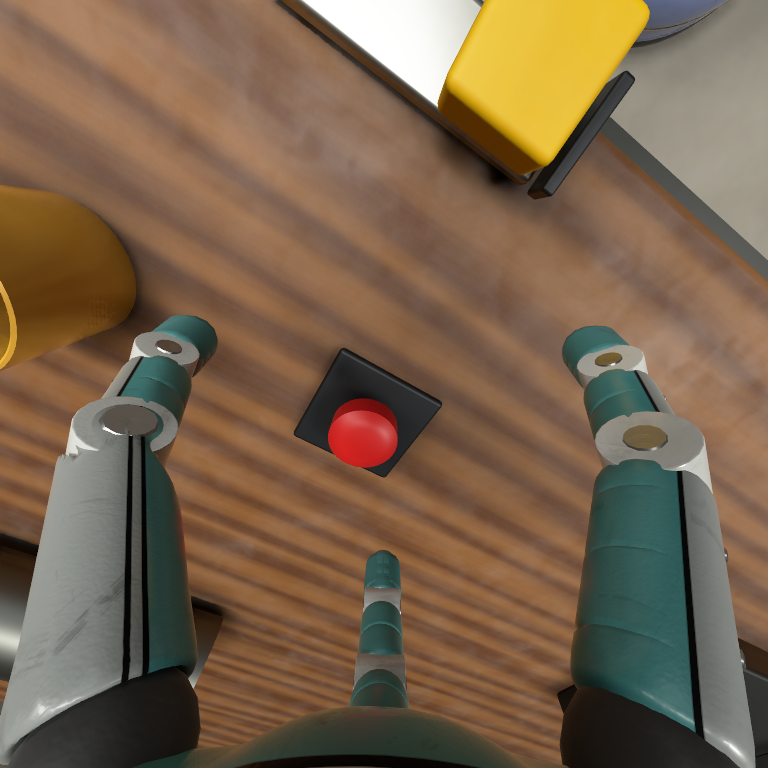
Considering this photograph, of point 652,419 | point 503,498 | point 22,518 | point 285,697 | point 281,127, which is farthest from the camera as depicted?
point 285,697

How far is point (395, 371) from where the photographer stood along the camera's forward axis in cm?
26.5

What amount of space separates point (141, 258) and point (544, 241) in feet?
0.948

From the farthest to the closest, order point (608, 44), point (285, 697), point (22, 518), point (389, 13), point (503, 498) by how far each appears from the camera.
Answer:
1. point (285, 697)
2. point (22, 518)
3. point (503, 498)
4. point (389, 13)
5. point (608, 44)

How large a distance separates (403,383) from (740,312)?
0.850 feet

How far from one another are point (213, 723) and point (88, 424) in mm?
878

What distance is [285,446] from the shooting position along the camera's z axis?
30.2 cm

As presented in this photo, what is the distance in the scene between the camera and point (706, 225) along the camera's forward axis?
0.229 meters

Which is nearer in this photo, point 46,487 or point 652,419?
point 652,419

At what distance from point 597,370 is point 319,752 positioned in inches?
3.89

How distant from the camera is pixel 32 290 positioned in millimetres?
164

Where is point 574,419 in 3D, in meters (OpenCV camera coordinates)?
(0.171, 0.032, 0.281)

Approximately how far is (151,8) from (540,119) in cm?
21.8

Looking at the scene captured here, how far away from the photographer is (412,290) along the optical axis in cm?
23.5

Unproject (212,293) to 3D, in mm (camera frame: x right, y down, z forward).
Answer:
(-131, -69, 239)

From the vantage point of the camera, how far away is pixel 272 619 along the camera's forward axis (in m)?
0.436

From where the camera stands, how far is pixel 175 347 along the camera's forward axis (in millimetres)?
93

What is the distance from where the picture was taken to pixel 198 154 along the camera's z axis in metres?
0.201

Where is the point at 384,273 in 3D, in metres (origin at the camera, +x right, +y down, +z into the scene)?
(0.000, -0.081, 0.230)

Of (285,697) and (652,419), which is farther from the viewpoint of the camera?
(285,697)

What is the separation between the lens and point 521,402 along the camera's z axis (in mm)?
275

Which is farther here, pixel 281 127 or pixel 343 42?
pixel 281 127

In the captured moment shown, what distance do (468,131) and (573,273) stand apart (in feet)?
0.412
